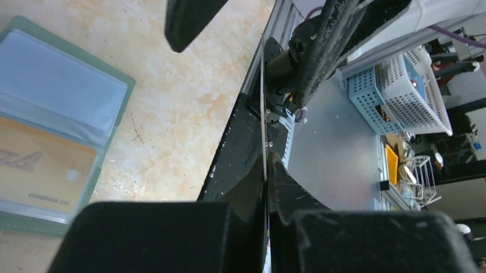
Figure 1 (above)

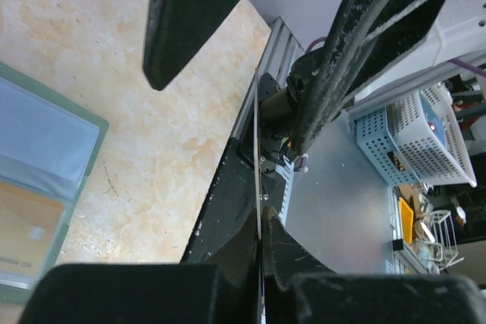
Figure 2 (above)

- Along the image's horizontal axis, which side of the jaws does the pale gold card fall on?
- left
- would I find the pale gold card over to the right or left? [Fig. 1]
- left
